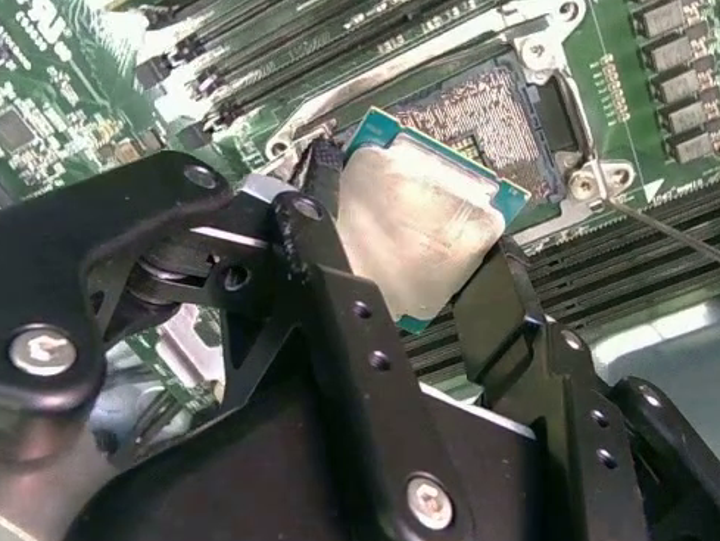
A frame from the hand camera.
Check whether the distance from the camera to the spot at (x=666, y=65) is below 9.2 in. yes
Estimate the camera's range to the spot at (x=647, y=462). It's roughly 4.1 in from the lens.
distance the spot at (x=479, y=330) and the spot at (x=193, y=196) It comes to 2.9 in.
What is the distance between the camera and the spot at (x=193, y=196)? Looks like 3.9 in.
Could you estimate how much farther the spot at (x=479, y=330) is from the camera than the spot at (x=43, y=238)? Estimated 2.5 in.
